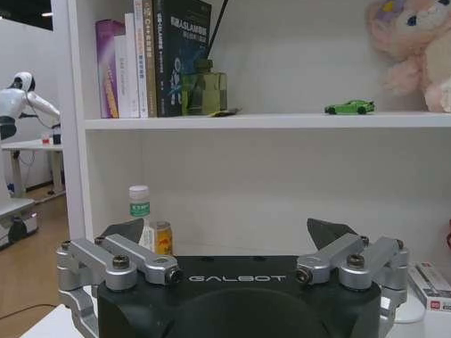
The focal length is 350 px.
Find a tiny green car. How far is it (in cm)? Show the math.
Pixel: (354, 106)
Edges: (325, 107), (374, 107)
Apparent size = 374 − 325 = 49 px
Real size ≈ 8.0 cm
Distance from the camera = focal length × real size ÷ apparent size = 350 × 8.0 ÷ 49 = 57.1 cm
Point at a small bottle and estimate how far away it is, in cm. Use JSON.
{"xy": [140, 209], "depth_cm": 71.5}
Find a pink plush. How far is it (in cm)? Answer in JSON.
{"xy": [435, 28], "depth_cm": 62.3}
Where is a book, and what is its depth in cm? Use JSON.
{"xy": [182, 15], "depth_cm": 73.3}
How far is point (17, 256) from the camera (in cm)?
263.9
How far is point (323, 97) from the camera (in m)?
0.788
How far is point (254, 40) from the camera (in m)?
0.818
